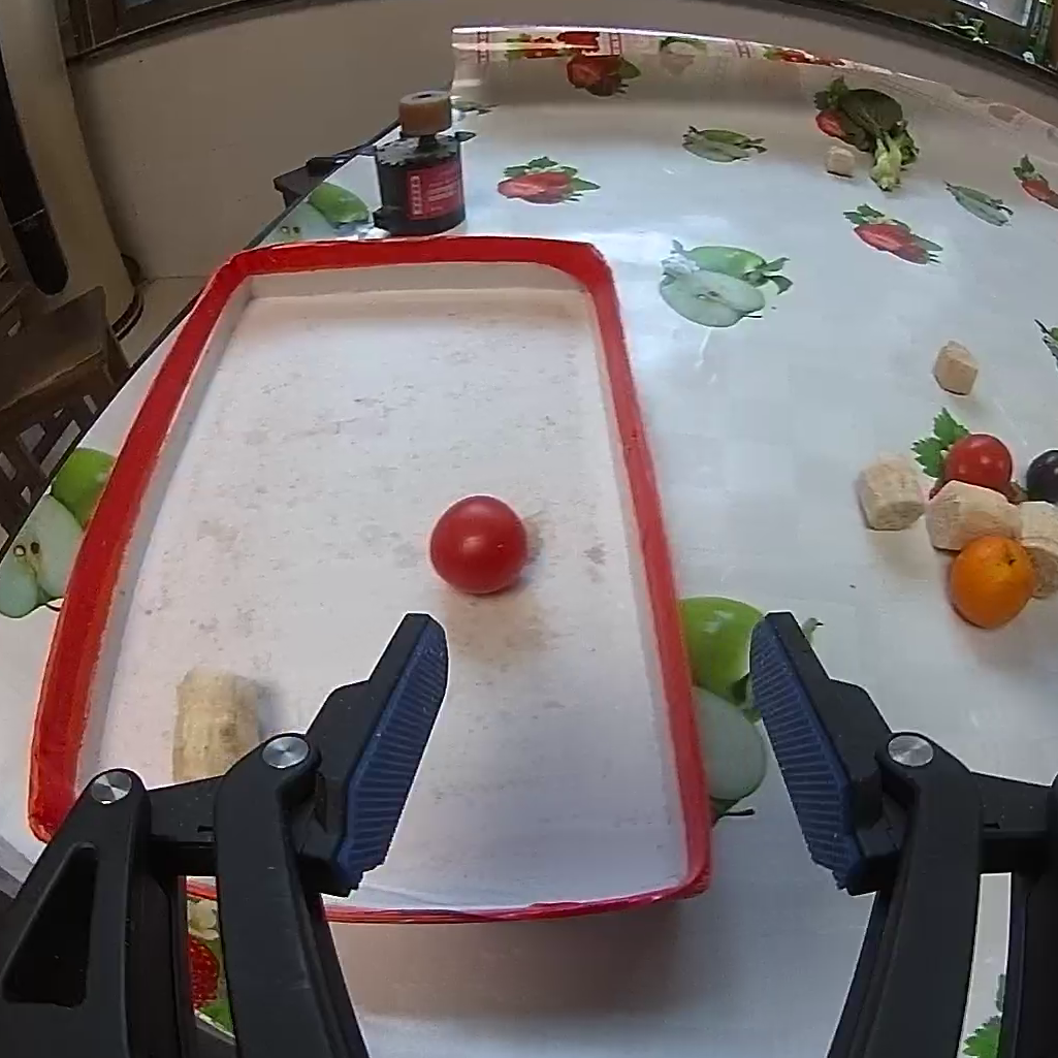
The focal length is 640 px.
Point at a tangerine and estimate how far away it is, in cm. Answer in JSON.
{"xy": [992, 574], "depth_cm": 20.1}
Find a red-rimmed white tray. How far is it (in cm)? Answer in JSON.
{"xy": [332, 392], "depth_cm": 27.4}
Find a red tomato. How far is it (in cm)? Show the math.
Location: (476, 546)
Opposite edges: (436, 523), (523, 566)
Size in the image = √((523 - 436)² + (566 - 523)²) = 97 px
True size ≈ 3.2 cm
Depth = focal length · true size / size in the image = 640 · 3.2 / 97 = 21.1 cm
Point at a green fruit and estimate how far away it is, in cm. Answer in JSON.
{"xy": [87, 471], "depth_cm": 22.1}
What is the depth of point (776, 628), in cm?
10.9
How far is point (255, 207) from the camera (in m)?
1.553
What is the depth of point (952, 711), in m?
0.191
